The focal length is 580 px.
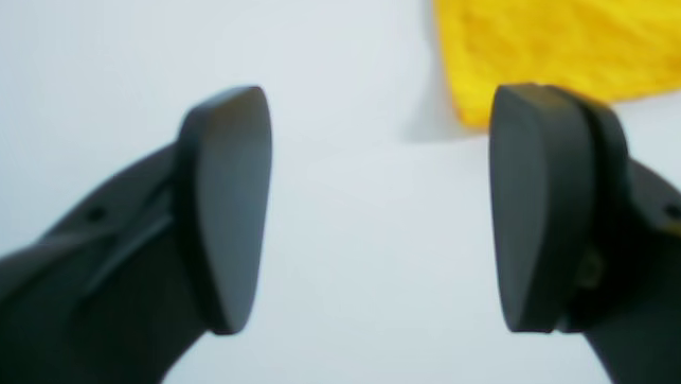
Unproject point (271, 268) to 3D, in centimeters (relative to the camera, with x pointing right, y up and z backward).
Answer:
(-2.8, -3.1, -24.4)

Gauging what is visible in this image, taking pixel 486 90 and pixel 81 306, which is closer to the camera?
pixel 81 306

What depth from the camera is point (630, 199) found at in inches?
3.10

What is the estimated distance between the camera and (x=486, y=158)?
233 millimetres

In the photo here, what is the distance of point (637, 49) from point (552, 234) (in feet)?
0.612

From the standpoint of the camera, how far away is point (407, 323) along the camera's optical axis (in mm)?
229

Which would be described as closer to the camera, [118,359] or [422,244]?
[118,359]

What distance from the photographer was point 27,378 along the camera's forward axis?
6.7 centimetres

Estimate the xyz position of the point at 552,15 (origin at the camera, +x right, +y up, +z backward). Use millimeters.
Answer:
(92, 76, -237)

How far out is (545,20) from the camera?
0.777 feet

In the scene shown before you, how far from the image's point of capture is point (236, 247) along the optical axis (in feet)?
0.335

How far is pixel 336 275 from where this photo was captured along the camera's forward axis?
0.238m

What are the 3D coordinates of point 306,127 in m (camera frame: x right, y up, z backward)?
(-0.014, 0.028, -0.251)

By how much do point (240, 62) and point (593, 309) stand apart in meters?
0.209

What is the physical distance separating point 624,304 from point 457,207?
0.152 metres

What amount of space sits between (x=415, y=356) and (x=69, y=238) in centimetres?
17.2

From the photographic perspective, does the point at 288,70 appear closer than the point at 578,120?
No

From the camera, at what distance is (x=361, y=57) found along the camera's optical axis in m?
0.251

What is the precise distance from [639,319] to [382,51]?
0.191 m

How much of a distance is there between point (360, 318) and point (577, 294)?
0.502 ft

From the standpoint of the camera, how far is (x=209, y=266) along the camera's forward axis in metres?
0.091
